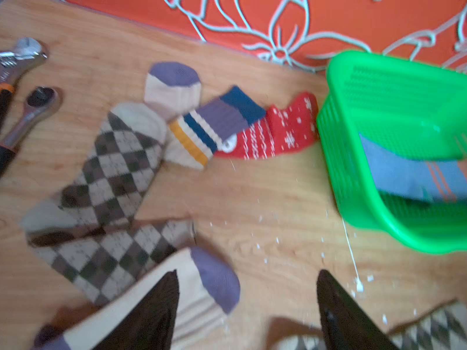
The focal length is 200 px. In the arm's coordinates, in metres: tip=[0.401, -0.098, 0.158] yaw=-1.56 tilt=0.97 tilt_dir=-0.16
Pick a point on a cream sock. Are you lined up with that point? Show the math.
Cream sock: pixel (203, 285)
Going straight down, the gripper lands at: (216, 279)
Error right in the image ≈ -0.011 m
Error up in the image ≈ -0.005 m
Image right, in the arm's axes = (cos(yaw), sin(yaw)) = (cos(-1.56), sin(-1.56)) = (0.011, -1.000)
Image up, in the arm's axes = (-sin(yaw), cos(yaw)) = (1.000, 0.011)
Move = error right × image right + error up × image up = -0.011 × (0.011, -1.000) + (-0.005) × (1.000, 0.011) = (-0.005, 0.011) m
New position = tip + move = (0.401, -0.098) + (-0.005, 0.011) = (0.396, -0.087) m
Distance to move = √((-0.005)² + 0.011²) = 0.012 m
Lined up (within 0.02 m)? 0.012 < 0.02, so yes
